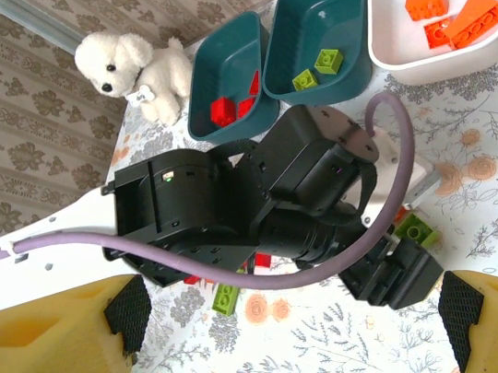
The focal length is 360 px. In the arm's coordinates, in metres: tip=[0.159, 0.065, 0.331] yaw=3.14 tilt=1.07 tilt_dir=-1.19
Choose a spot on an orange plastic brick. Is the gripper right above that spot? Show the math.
Orange plastic brick: at (479, 14)
Where the gripper would land: (497, 330)
Gap right in the picture ≈ 0.077 m (measured in the arm's xy plane; from this camera angle, the point appears left of the landing spot)
Gap up in the picture ≈ 0.327 m
Picture right, in the arm's axes = (cos(yaw), sin(yaw)) = (cos(3.14), sin(3.14)) = (-1.000, 0.002)
Picture up, in the arm's axes = (-sin(yaw), cos(yaw)) = (-0.002, -1.000)
Move = gap right · picture right + gap up · picture up = 0.077 · (-1.000, 0.002) + 0.327 · (-0.002, -1.000) = (-0.078, -0.327) m
New position = tip + move = (0.159, 0.065) + (-0.078, -0.327) = (0.081, -0.262) m
Length of the move = √((-0.078)² + (-0.327)²) = 0.336 m
Lined up (within 0.02 m)? 0.336 ≥ 0.02, so no
